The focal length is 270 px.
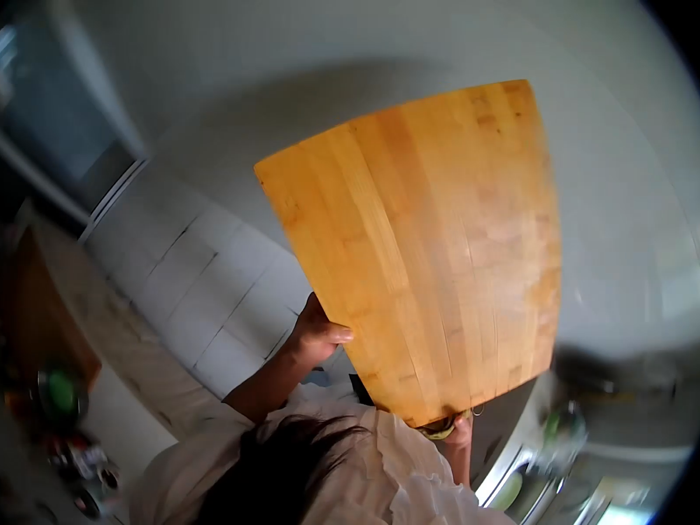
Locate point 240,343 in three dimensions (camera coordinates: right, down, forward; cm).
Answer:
(-59.4, 44.6, 133.7)

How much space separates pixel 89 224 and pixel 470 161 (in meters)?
2.15

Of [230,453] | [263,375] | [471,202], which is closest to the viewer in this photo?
[230,453]

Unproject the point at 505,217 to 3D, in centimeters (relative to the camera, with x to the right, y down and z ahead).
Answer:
(16.3, -4.6, 24.4)

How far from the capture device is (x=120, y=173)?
129.2 cm

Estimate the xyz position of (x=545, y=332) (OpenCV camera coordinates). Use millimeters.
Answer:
(292, 100, 310)

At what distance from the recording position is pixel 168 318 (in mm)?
1203

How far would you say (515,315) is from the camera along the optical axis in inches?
11.53

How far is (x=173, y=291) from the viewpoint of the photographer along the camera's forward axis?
1.27 meters

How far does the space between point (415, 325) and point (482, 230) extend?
125mm

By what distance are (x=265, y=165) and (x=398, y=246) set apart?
5.67 inches

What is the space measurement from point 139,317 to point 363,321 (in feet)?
4.59

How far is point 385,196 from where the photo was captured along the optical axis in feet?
0.77

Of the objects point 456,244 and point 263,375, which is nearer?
point 456,244

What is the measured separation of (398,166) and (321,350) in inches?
8.65

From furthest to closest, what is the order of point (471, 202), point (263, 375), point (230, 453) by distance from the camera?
point (263, 375) → point (471, 202) → point (230, 453)

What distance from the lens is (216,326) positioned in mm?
1303

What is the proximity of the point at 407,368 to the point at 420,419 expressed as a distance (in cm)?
12.9

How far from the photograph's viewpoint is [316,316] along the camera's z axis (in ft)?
0.95

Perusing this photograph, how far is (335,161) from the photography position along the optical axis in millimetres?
222

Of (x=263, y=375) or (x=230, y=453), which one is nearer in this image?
(x=230, y=453)

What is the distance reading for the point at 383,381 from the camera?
0.32 m
